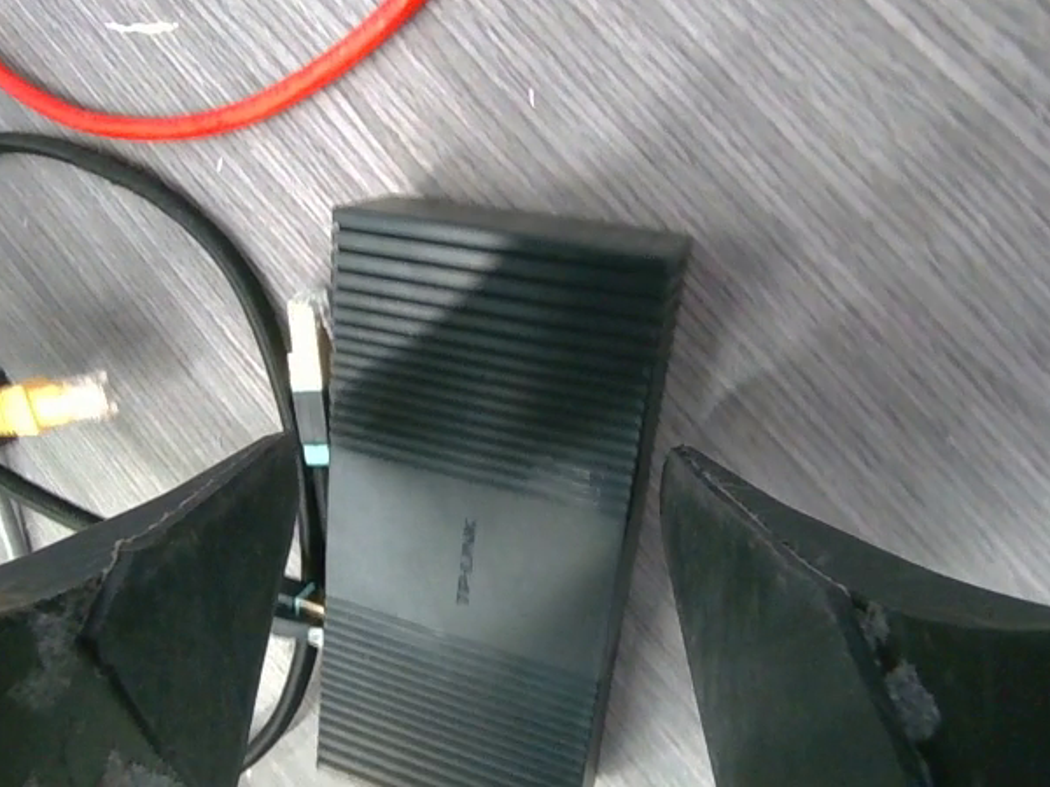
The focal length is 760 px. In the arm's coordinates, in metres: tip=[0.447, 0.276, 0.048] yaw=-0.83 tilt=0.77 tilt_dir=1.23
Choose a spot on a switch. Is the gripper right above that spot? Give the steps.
Switch: at (492, 473)
Spot straight below the gripper: (470, 454)
Offset right in the picture: about 0.005 m
Offset up in the picture: about -0.003 m
Picture right, in the arm's axes = (cos(yaw), sin(yaw)) = (cos(-0.83), sin(-0.83)) = (0.675, -0.738)
Picture up, in the arm's axes = (-sin(yaw), cos(yaw)) = (0.738, 0.675)
Move = offset right * picture right + offset up * picture up = 0.005 * (0.675, -0.738) + (-0.003) * (0.738, 0.675) = (0.001, -0.006) m
Goal = tip + move = (0.447, 0.276) + (0.001, -0.006) = (0.448, 0.270) m
Length of the move = sqrt(0.001^2 + (-0.006)^2) = 0.006 m
Lined up (within 0.02 m)? 0.006 < 0.02, so yes
